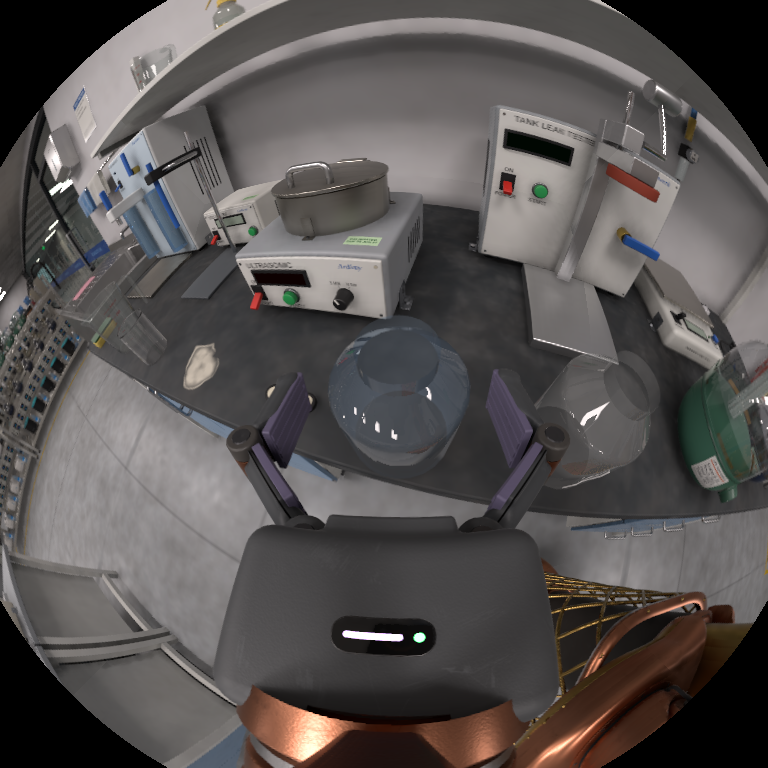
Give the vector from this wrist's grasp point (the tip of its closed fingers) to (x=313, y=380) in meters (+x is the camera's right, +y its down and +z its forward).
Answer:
(-0.099, -0.007, 0.202)

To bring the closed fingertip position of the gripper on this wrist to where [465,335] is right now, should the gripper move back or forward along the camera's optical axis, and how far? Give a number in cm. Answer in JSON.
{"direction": "forward", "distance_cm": 22.2}

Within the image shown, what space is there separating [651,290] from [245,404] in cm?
82.3

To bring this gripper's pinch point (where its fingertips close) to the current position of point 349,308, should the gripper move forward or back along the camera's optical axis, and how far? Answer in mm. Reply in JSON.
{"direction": "forward", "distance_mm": 222}

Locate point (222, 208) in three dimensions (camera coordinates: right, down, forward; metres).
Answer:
(-0.398, -0.432, 0.468)

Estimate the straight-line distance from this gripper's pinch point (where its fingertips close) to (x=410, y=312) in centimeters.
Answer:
27.6

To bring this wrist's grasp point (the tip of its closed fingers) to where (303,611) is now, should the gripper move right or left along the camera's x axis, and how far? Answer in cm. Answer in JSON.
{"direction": "left", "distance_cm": 2.3}

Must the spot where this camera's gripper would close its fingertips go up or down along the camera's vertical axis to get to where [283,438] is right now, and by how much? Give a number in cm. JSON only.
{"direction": "down", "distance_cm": 2.1}

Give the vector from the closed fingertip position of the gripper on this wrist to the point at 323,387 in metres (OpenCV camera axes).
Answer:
(-0.084, 0.002, 0.195)

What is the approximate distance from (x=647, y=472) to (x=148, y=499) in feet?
6.691

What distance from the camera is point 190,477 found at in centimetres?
111.7

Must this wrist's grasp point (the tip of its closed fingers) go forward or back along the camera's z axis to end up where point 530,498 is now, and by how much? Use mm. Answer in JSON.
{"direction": "back", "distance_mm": 62}

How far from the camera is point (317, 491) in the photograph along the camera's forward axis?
107.5cm

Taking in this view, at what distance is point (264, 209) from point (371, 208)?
0.364 m

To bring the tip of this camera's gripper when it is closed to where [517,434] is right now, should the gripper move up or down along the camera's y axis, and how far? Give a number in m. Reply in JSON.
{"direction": "down", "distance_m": 0.018}

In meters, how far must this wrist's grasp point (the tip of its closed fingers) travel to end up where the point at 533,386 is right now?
0.255

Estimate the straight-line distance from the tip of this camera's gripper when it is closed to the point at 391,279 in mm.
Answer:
220

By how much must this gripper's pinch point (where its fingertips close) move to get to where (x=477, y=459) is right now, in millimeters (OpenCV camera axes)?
(95, 80, 134)

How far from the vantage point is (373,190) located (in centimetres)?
28.3

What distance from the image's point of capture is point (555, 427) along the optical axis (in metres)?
0.087
